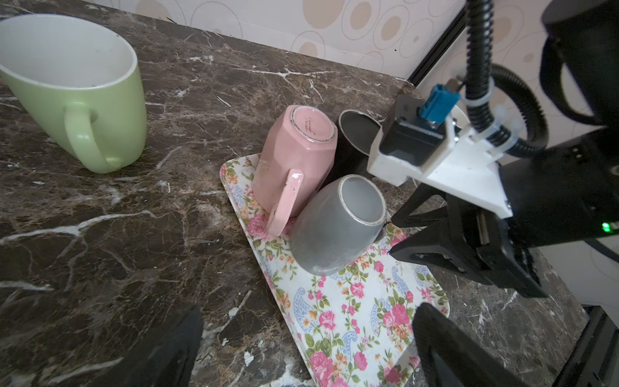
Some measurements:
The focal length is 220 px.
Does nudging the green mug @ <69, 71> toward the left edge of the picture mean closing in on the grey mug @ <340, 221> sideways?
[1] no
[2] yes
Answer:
[1]
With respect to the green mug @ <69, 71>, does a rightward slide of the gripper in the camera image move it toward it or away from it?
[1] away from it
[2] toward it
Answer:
[1]
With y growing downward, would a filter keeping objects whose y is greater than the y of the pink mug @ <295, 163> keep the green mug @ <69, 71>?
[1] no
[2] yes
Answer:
[1]
